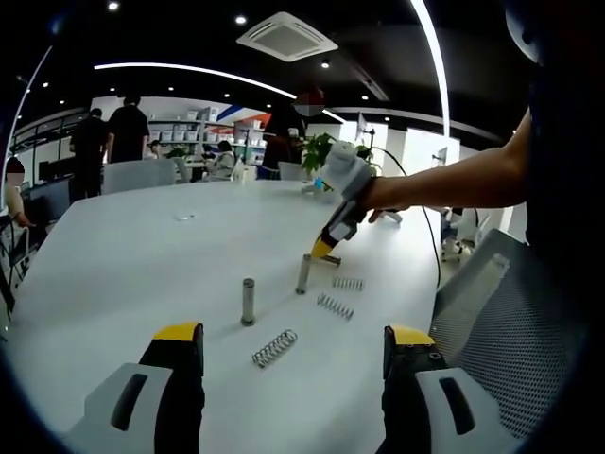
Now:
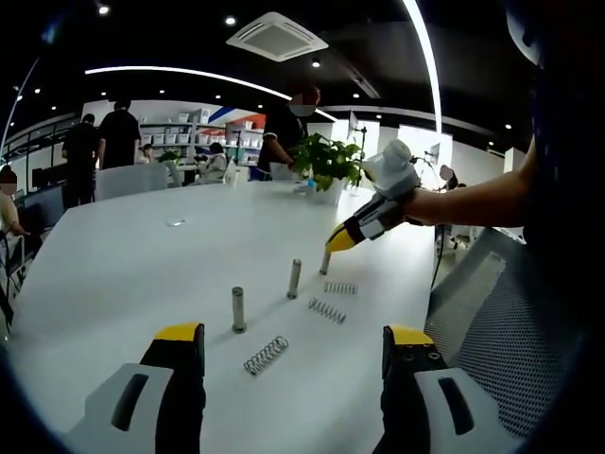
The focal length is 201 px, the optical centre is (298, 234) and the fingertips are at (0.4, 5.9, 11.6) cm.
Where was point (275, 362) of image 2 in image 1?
[283, 355]
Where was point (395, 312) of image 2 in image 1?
[401, 310]
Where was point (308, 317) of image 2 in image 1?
[316, 312]
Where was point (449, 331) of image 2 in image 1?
[453, 331]
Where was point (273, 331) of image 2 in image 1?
[282, 324]
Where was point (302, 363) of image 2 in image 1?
[308, 358]
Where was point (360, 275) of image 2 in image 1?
[367, 272]
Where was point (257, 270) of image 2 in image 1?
[265, 266]
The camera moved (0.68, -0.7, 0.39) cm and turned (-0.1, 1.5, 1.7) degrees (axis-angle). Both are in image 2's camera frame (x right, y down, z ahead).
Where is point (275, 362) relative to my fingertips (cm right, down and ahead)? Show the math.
Match in image 1: (283, 355)
Lens distortion: too large to triangulate
Depth by eye ≈ 17.4 cm
Right of the camera ≈ -2.4 cm
Down from the camera ≈ 13.0 cm
From the fingertips = (right, down, depth) − fingertips = (-2.4, 13.0, 17.4) − (0.4, 5.9, 11.6) = (-2.8, 7.1, 5.8) cm
Between the fingers? no
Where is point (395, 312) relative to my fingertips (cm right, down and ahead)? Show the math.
Match in image 1: (401, 310)
Lens distortion: too large to triangulate
Depth by eye ≈ 26.2 cm
Right of the camera ≈ 14.7 cm
Down from the camera ≈ 11.8 cm
From the fingertips = (right, down, depth) − fingertips = (14.7, 11.8, 26.2) − (0.4, 5.9, 11.6) = (14.3, 5.9, 14.6) cm
Between the fingers? no
